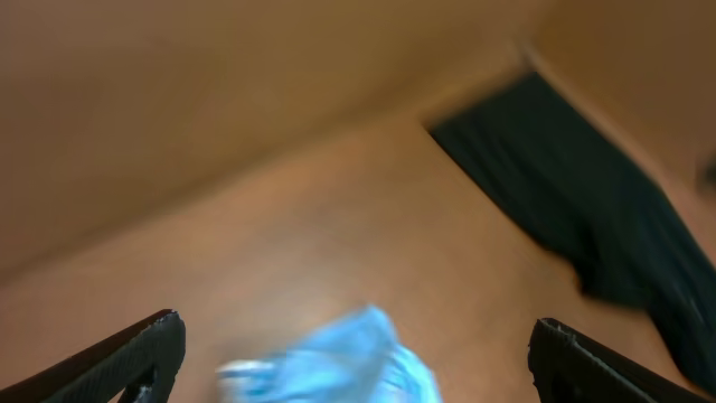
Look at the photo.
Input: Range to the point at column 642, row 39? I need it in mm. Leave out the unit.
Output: 652
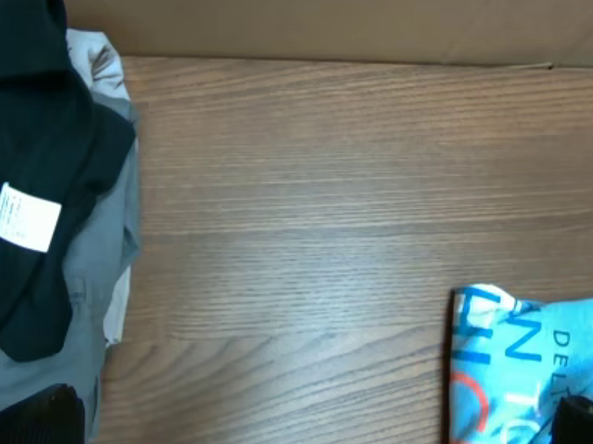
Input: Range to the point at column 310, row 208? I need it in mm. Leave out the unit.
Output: 442
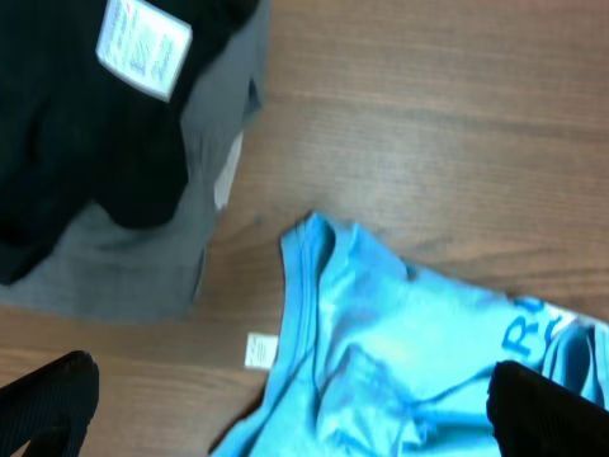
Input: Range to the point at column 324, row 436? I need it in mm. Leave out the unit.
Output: 319
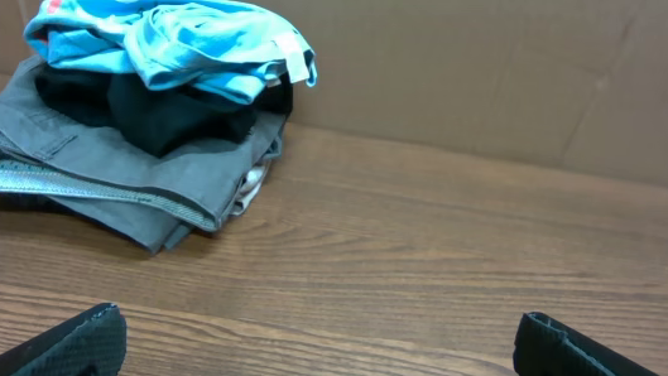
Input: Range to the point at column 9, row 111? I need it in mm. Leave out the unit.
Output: 322
